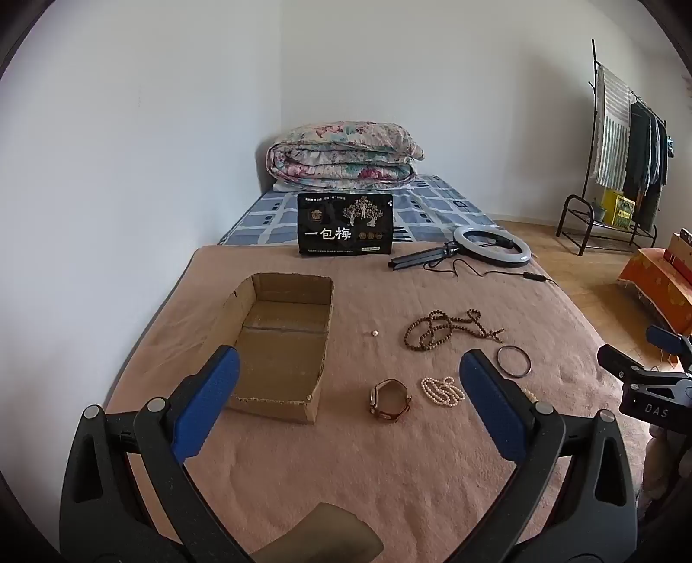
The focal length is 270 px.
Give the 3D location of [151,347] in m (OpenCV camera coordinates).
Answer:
(-0.361, 0.138, 0.380)

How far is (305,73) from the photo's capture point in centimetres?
128.6

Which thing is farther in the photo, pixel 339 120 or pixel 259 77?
pixel 339 120

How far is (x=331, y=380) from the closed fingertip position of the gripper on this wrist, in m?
0.262

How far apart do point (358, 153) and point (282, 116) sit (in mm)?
689

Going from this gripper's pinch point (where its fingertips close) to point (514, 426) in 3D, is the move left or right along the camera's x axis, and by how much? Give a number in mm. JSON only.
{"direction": "right", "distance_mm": 53}

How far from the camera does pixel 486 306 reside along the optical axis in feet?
1.627

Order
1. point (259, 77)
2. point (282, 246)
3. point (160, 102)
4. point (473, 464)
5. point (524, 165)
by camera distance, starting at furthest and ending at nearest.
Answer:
point (524, 165)
point (259, 77)
point (282, 246)
point (160, 102)
point (473, 464)

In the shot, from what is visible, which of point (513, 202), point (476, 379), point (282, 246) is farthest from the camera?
point (513, 202)

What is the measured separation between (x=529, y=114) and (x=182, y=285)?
224.8 centimetres

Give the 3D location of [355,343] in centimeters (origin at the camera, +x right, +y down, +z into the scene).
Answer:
(1.4, 11.5, 42.5)

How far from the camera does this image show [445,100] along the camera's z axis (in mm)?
1376

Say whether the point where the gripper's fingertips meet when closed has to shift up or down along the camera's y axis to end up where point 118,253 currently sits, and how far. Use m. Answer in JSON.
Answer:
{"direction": "up", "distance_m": 0.071}

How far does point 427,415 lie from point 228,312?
1.126 feet

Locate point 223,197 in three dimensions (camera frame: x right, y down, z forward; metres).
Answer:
(-0.420, -0.256, 0.812)

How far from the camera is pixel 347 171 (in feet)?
3.898

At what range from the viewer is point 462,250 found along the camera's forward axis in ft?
2.236

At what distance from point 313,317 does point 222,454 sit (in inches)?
11.14

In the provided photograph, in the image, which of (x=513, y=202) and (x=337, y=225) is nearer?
(x=337, y=225)

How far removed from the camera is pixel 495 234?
781mm

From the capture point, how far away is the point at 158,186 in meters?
0.464

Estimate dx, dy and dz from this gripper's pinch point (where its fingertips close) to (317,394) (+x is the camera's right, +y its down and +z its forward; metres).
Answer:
(-0.036, 0.111, 0.164)

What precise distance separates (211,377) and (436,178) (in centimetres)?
170.1

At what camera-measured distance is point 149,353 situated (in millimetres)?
369

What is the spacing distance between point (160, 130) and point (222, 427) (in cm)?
60.2

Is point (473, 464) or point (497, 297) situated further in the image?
point (497, 297)

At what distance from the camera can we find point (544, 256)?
1.371m
